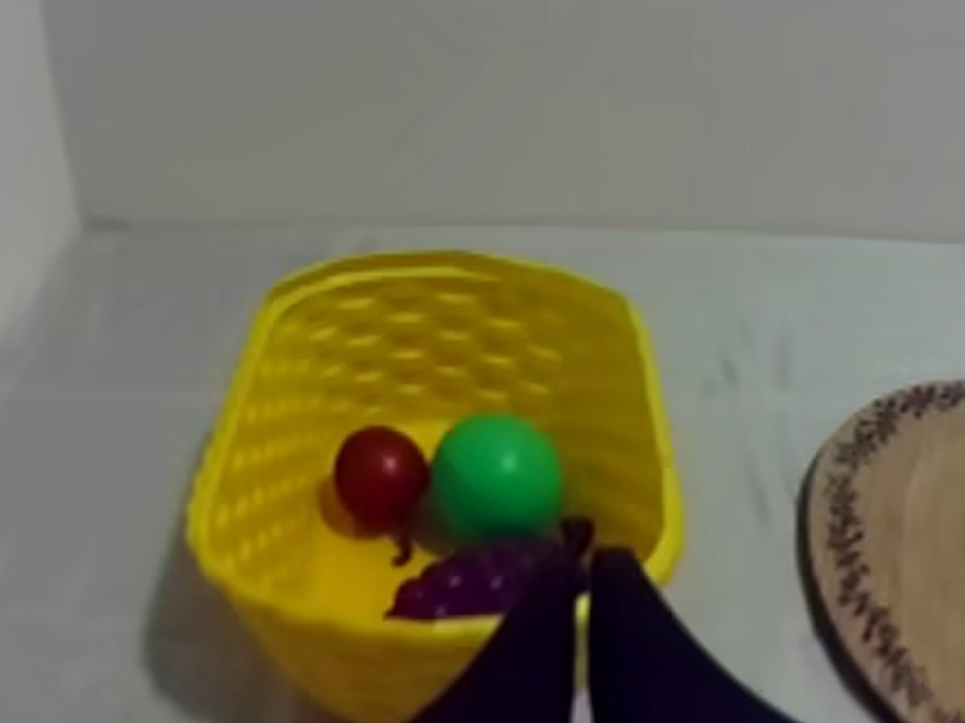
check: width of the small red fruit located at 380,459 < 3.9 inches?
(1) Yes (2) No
1
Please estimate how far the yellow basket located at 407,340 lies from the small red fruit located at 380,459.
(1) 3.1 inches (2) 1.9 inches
1
